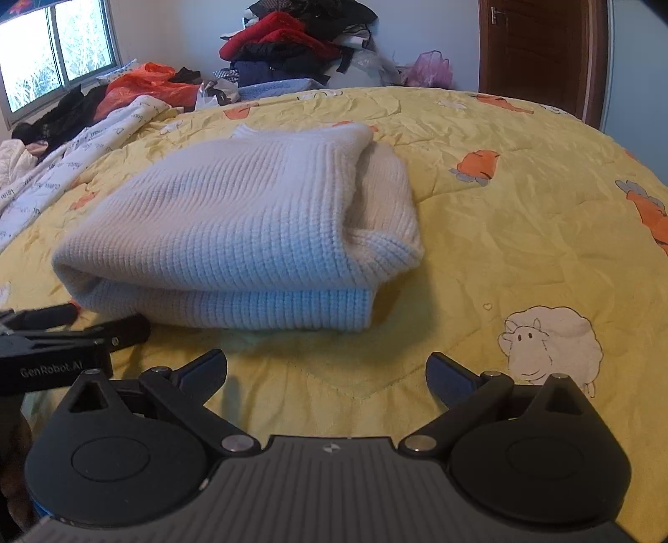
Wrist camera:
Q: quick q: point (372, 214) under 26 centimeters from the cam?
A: yes
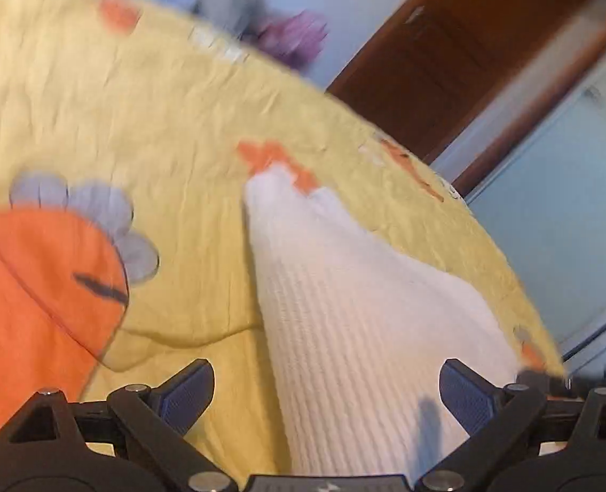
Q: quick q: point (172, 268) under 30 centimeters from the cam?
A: yes
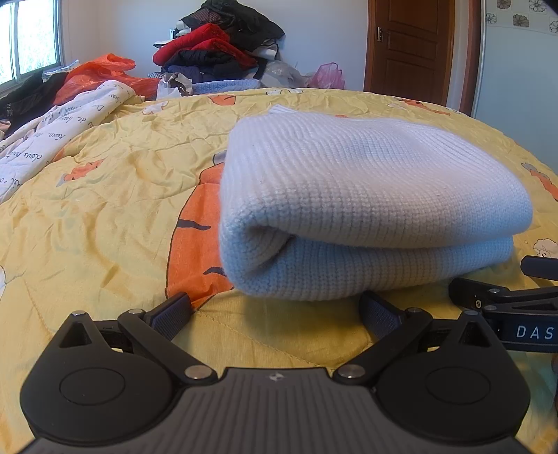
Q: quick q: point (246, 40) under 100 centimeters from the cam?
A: no
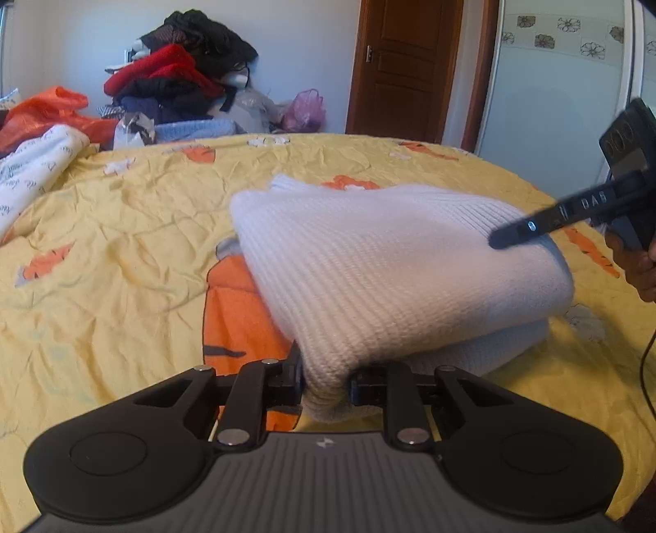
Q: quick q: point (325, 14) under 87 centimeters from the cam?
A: no
